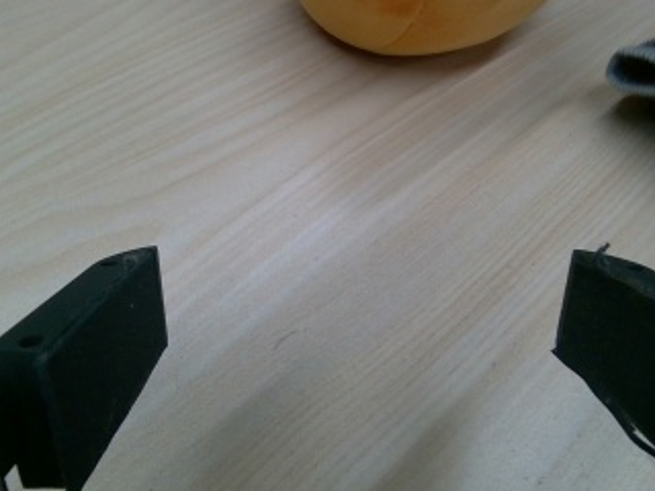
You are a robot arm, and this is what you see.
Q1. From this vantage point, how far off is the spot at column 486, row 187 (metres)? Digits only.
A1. 0.170

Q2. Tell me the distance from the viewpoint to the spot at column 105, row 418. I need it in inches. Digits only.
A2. 2.8

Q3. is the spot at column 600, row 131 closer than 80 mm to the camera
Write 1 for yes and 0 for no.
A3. 0

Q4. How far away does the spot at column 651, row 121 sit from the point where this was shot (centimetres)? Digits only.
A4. 19.5

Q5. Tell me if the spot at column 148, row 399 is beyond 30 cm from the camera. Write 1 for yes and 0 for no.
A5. 0

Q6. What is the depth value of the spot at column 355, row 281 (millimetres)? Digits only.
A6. 146

